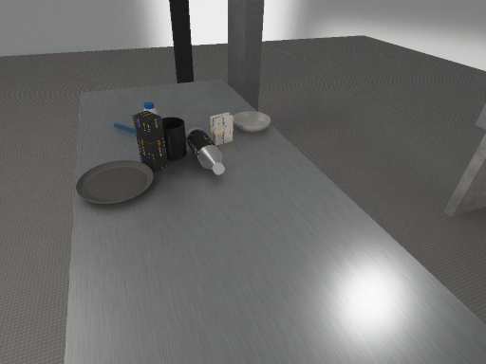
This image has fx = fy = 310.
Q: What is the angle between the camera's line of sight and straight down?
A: 54°
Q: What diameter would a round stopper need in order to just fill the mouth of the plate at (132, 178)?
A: 0.180m
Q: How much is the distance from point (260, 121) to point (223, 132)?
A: 0.211m
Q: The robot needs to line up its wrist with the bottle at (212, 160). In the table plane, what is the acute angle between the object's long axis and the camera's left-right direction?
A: 65°
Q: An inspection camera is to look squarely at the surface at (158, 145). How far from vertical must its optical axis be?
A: 90°
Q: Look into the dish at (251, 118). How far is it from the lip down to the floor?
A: 0.022m
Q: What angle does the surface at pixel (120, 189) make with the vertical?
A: 90°
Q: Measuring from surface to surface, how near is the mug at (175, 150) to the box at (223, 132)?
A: 0.089m
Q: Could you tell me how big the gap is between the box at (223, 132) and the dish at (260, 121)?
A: 0.060m
